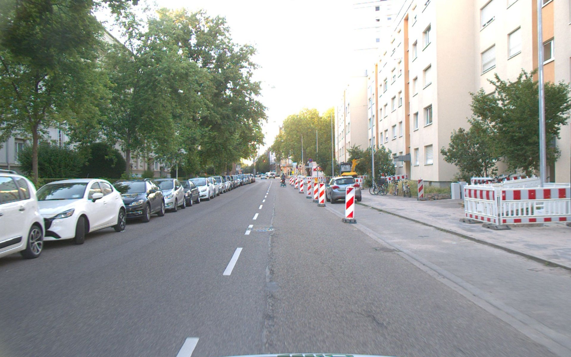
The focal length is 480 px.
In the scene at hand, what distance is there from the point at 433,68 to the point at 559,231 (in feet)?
78.1

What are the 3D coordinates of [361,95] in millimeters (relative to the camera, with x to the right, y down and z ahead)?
(10453, -11183, 70360)

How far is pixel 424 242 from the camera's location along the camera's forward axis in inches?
439

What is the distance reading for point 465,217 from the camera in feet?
48.8

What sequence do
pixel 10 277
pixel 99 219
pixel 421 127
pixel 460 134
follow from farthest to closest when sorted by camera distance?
pixel 421 127, pixel 460 134, pixel 99 219, pixel 10 277

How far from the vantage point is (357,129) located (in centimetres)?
7037

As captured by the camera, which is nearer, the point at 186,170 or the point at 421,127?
the point at 421,127

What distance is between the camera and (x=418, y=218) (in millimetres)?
16134

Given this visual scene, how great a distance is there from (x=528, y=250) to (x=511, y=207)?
791 cm

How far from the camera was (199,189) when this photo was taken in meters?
28.9

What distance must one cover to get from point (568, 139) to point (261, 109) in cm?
3853

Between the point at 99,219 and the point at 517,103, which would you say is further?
the point at 517,103

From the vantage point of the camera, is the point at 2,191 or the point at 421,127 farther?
the point at 421,127

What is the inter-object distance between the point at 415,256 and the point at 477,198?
230 inches

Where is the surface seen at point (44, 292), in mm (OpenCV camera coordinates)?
(-3216, 1453, 6282)

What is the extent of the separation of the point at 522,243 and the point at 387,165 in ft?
117

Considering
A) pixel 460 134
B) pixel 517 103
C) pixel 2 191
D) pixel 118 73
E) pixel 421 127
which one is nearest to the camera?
pixel 2 191

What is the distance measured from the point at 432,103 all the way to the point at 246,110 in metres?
26.8

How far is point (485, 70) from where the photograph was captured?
31.3 m

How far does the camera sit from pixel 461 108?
32.4 meters

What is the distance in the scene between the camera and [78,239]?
1094 centimetres

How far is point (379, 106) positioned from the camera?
58.6 meters

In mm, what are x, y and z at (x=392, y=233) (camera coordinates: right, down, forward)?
(2805, 1506, 13128)
